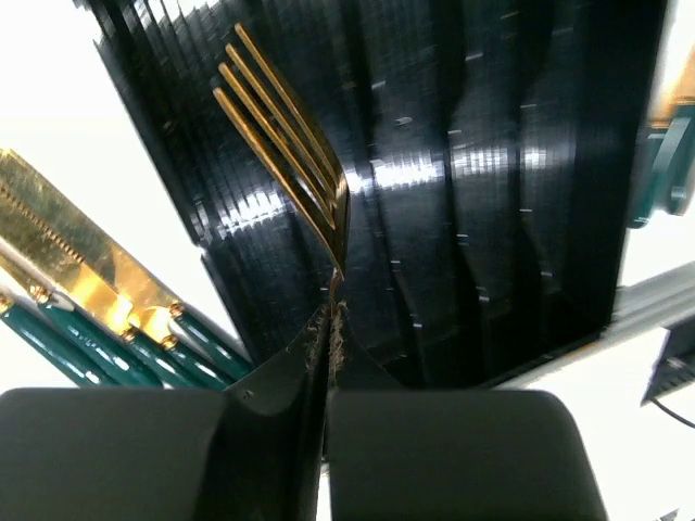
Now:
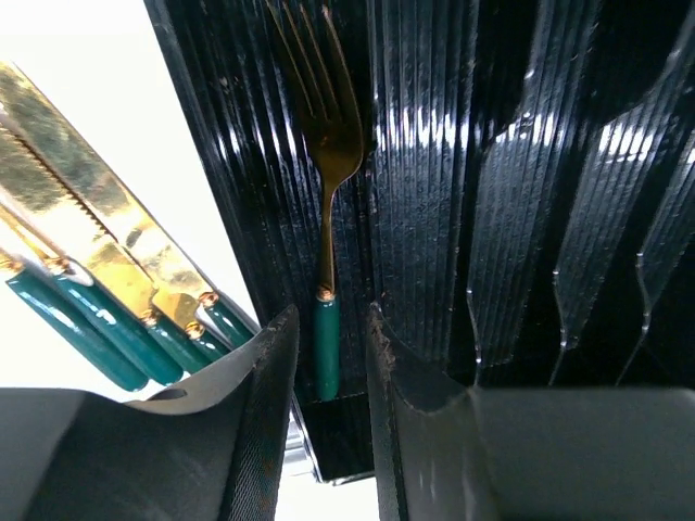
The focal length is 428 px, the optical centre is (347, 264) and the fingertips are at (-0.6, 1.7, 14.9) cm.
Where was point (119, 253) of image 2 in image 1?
[95, 279]
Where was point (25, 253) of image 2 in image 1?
[15, 289]
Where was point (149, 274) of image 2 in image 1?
[122, 294]
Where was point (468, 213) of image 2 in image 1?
[378, 202]
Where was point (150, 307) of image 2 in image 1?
[127, 325]
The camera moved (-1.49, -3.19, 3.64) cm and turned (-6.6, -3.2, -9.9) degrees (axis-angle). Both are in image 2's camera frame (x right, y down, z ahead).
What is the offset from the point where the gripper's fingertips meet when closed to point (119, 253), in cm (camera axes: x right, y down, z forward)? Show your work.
Match in image 1: (95, 279)
Lens distortion: small
Without the rotation = (95, 279) rotated by (6.6, 3.2, 9.9) degrees = (130, 189)
Shift in y = 189 - 253 = -64 px
Pixels from centre = 189 - 264 = -75 px
Depth = (focal length * move down - pixels from centre * move ahead) / shift = (428 * (-3.19) - (-75) * 3.64) / (-64) = (-1365.32 - (-273)) / (-64) = -1092.32 / (-64) = 17.1 cm
Right of the camera = (x - centre x) * depth / focal length = (119 - 347) * 17.1 / 428 = -9.1 cm
Down from the camera = (y - centre y) * depth / focal length = (253 - 264) * 17.1 / 428 = -0.4 cm
Offset = (right, down, depth) - fingertips = (-9.1, -0.4, 17.1) - (-0.6, 1.7, 14.9) = (-8.5, -2.1, 2.2) cm
Would closing now pinch that exact spot? no
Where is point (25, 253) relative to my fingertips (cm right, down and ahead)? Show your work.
Match in image 1: (15, 289)
Lens distortion: small
Without the rotation = (15, 289) rotated by (6.6, 3.2, 9.9) degrees = (54, 186)
Shift in y = 186 - 253 = -67 px
Pixels from centre = 186 - 264 = -78 px
Depth = (focal length * move down - pixels from centre * move ahead) / shift = (428 * (-3.19) - (-78) * 3.64) / (-67) = (-1365.32 - (-283.92)) / (-67) = -1081.4 / (-67) = 16.1 cm
Right of the camera = (x - centre x) * depth / focal length = (25 - 347) * 16.1 / 428 = -12.1 cm
Down from the camera = (y - centre y) * depth / focal length = (253 - 264) * 16.1 / 428 = -0.4 cm
Offset = (right, down, depth) - fingertips = (-12.1, -0.4, 16.1) - (-0.6, 1.7, 14.9) = (-11.5, -2.1, 1.2) cm
Would closing now pinch that exact spot? no
